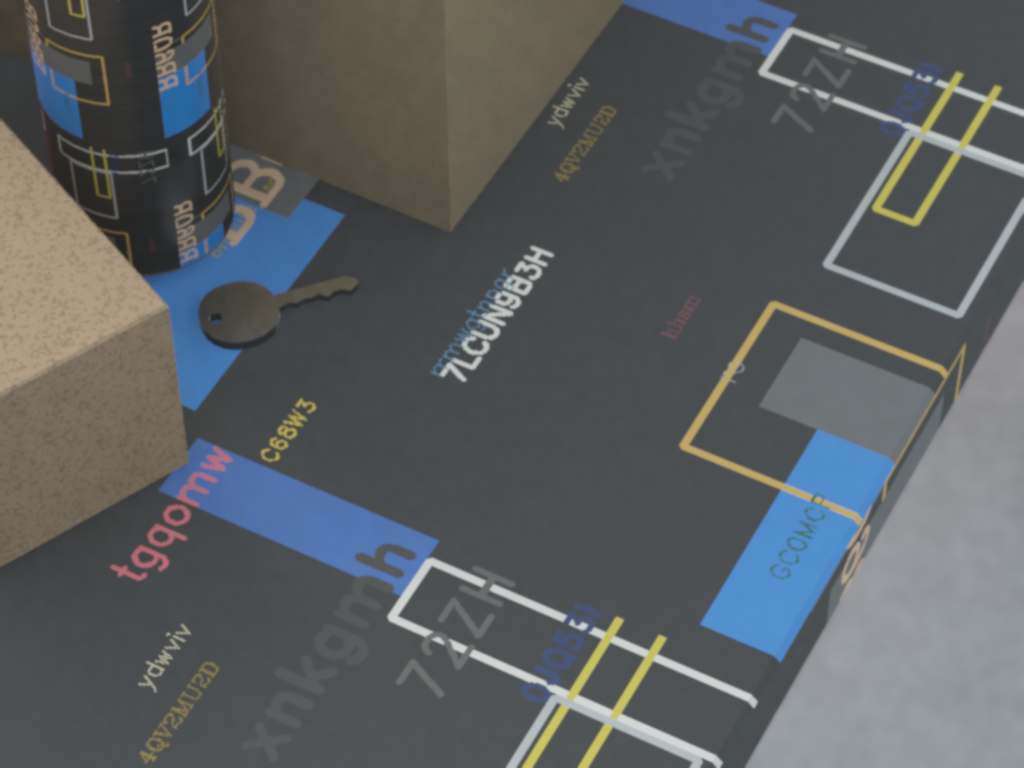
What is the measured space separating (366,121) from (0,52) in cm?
14.0

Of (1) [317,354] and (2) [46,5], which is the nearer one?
(2) [46,5]

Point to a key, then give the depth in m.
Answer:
(258, 310), 0.944 m

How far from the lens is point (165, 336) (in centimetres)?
86.7

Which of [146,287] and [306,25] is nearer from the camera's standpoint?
[146,287]

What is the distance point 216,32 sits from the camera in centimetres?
91.0

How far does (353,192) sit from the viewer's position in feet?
3.209

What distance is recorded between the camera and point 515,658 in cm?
86.9

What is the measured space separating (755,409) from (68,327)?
0.202 meters

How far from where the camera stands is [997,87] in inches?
39.65

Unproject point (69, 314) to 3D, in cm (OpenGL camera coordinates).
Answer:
(-11.8, 1.9, -85.7)

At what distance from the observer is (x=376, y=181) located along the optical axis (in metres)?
0.969

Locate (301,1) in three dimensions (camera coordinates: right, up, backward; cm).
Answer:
(-6.1, 11.0, -92.6)

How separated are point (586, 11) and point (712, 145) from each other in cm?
5.9

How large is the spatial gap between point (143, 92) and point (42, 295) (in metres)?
0.070

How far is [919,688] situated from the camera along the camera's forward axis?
6.067ft

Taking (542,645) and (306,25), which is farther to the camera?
(306,25)

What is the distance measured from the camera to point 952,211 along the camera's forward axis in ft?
3.194
